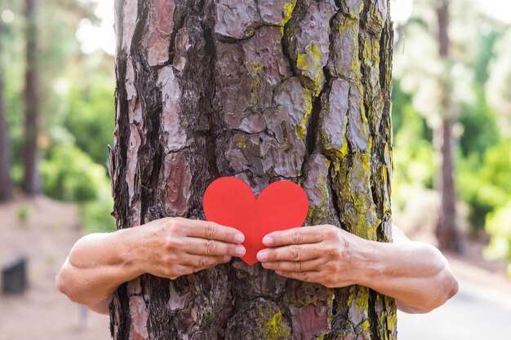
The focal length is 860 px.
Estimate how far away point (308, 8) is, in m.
1.325
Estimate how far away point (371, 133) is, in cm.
139.5
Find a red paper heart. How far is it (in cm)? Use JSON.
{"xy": [255, 210], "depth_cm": 129.2}
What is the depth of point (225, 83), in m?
1.316
